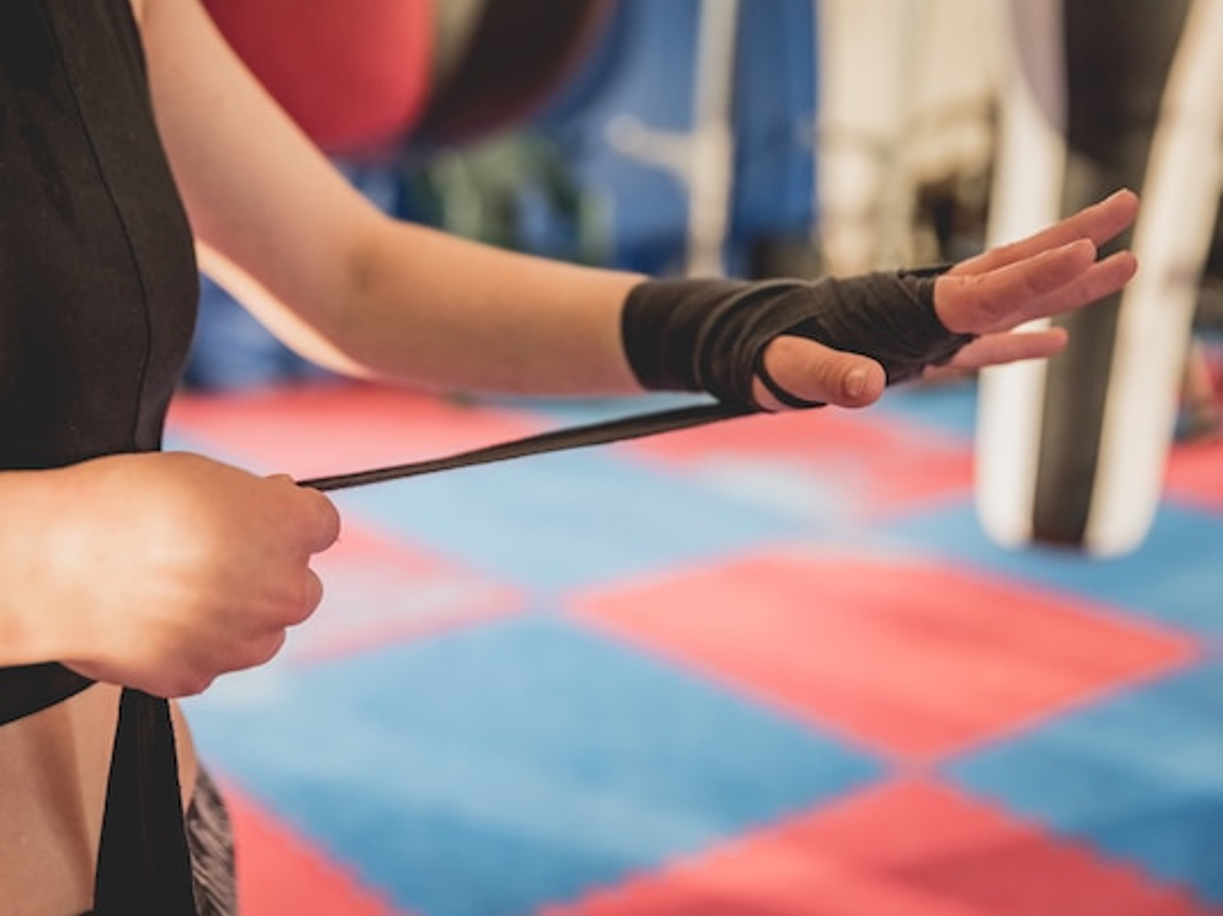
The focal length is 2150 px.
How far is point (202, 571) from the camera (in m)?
0.782
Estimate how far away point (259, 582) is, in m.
0.799
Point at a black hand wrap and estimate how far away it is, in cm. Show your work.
Position in the image: (772, 310)
Edges: (626, 337), (969, 337)
Size in the image = 969 - 626 = 343 px
Physical size ~ 16.0 cm
Distance = focal length * physical size / size in the image = 2150 * 16.0 / 343 = 100.3 cm
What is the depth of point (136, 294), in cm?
94.4
